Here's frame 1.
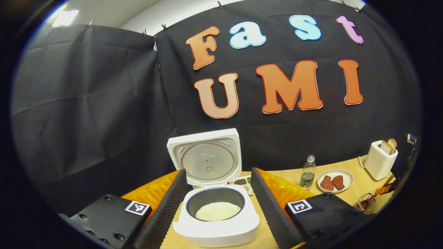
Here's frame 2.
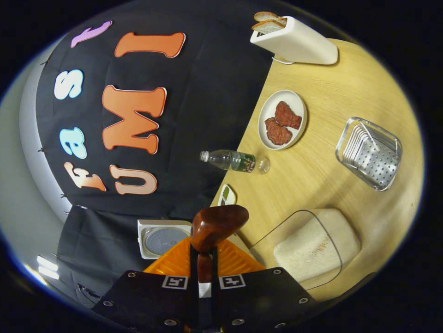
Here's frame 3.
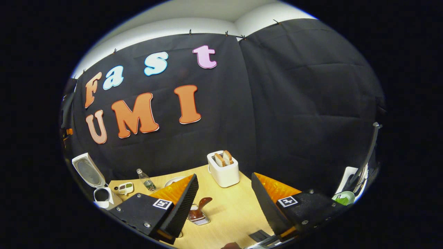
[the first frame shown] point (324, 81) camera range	57.1 centimetres.
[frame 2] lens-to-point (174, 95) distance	51.5 centimetres.
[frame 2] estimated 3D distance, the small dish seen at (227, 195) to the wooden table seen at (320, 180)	50.0 centimetres.
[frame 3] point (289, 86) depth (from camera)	53.7 centimetres.
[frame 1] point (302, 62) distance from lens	59.6 centimetres.
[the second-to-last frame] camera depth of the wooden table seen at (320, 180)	27.9 centimetres.
